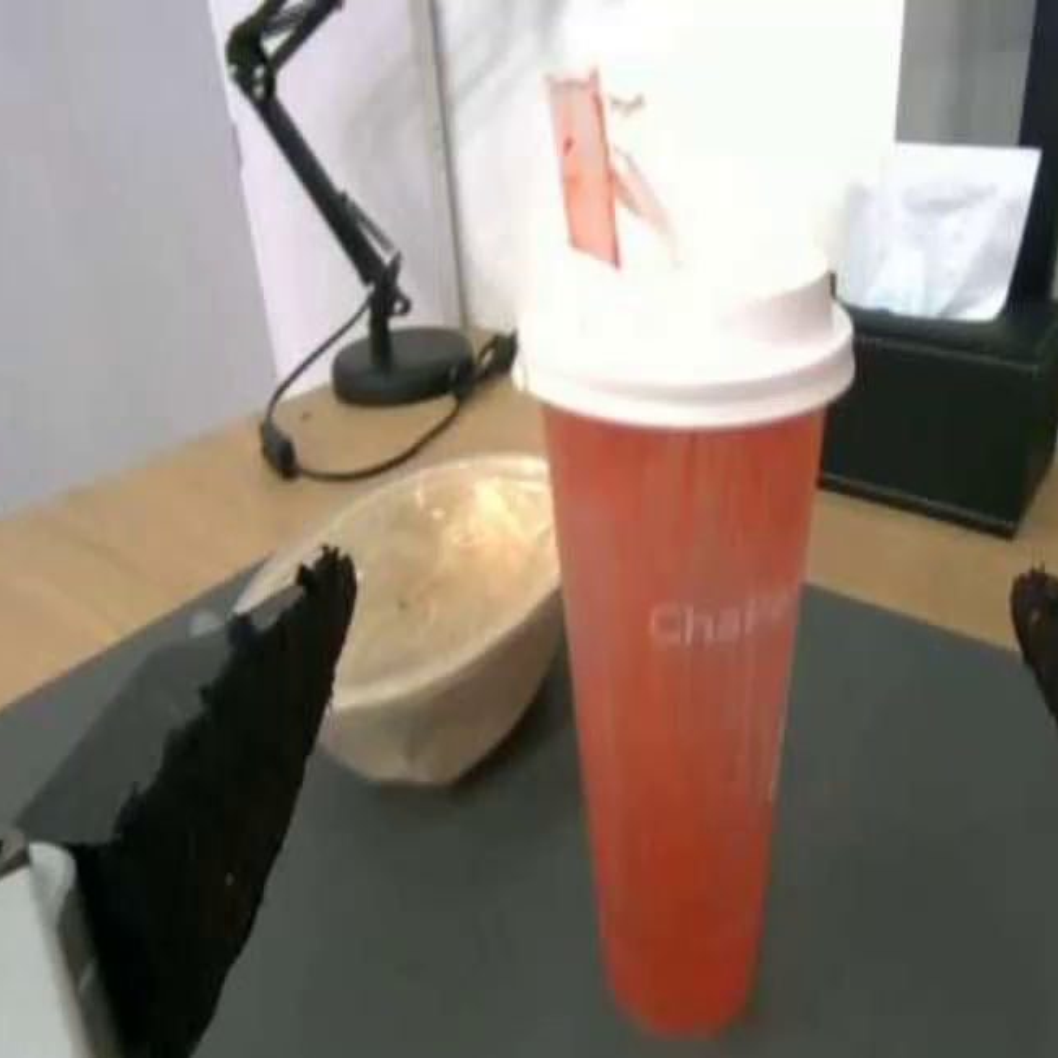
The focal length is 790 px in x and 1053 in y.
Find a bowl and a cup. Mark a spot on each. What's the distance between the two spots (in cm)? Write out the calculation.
Bowl: pixel (454, 567), depth ≈ 43.4 cm
Cup: pixel (682, 384), depth ≈ 16.0 cm
Offset in the image plane ≈ 10.4 cm
Depth offset = 43.4 − 16.0 = 27.4 cm
Total distance = √(offset in the image plane² + depth offset²) = √(10.4² + 27.4²) = 29.3 cm
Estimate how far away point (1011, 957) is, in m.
0.29
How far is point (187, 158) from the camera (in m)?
1.08
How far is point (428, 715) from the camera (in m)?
0.32
